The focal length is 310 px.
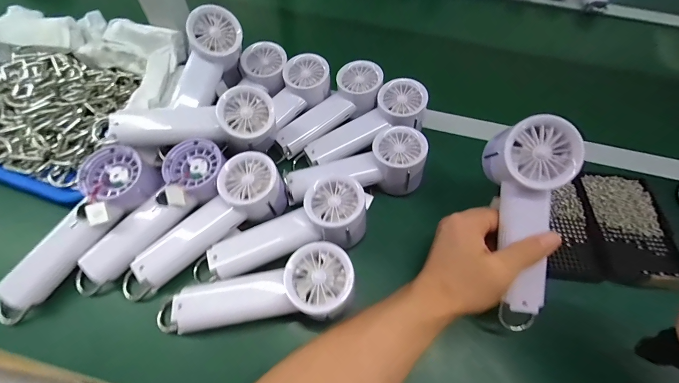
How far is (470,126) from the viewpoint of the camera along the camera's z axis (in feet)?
1.57

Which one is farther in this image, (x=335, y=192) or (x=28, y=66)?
(x=28, y=66)

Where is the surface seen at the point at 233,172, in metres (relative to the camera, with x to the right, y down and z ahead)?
(-0.115, -0.021, 0.333)

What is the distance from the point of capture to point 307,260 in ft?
0.95

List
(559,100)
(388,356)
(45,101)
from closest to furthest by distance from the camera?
(388,356)
(45,101)
(559,100)

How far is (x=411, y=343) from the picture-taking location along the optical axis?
0.25m

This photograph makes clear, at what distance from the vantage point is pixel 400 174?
0.35m

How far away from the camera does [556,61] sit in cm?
57.5

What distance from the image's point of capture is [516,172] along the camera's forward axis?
0.869 ft

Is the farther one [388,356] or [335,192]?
[335,192]

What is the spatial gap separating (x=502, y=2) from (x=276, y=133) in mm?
673

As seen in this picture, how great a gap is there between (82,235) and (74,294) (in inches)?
2.39

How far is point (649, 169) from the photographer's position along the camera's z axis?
1.546 feet

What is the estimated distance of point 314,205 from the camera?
32.5 centimetres

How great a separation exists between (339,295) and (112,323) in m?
0.23

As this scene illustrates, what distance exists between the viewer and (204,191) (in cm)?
33.8

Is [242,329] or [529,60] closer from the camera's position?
[242,329]

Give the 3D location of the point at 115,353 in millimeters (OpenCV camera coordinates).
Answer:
(-208, 151, 286)

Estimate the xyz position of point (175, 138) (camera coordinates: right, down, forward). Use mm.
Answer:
(-195, -63, 366)

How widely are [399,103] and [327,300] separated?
10.17 inches

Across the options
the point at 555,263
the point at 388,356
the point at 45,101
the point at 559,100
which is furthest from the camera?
the point at 559,100

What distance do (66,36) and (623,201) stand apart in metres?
0.78

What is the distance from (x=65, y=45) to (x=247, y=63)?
26.5 cm
